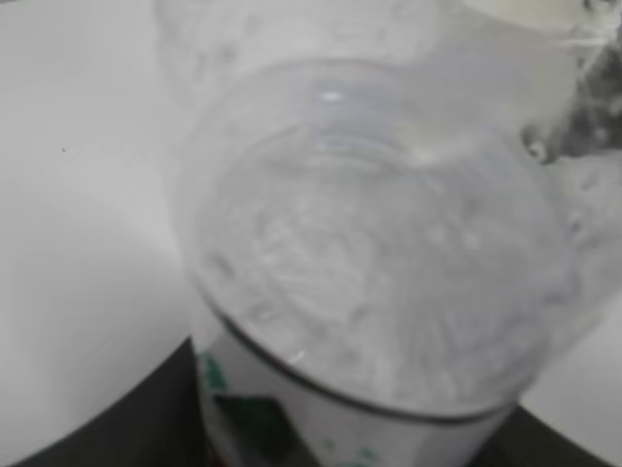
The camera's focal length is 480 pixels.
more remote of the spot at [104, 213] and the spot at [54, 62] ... The spot at [54, 62]
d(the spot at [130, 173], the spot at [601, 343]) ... 236 mm
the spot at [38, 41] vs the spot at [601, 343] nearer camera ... The spot at [601, 343]
